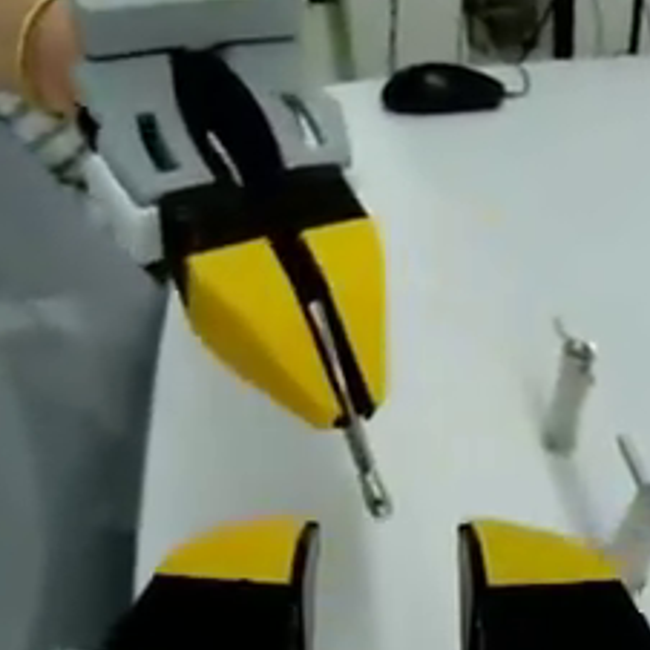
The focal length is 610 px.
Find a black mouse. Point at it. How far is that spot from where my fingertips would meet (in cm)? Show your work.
Where the fingertips would meet: pixel (387, 535), depth ≈ 12.5 cm
Black mouse: pixel (432, 87), depth ≈ 51.9 cm
Forward = object depth - fingertip depth = 51.9 - 12.5 = 39.4 cm
Right of the fingertips ≈ 5.1 cm
Down from the fingertips ≈ -21.0 cm
Straight-line distance = √(forward² + right² + down²) = √(39.4² + 5.1² + (-21.0)²) = 44.9 cm
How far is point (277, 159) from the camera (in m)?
0.168
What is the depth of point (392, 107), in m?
0.532
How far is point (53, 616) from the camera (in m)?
0.222
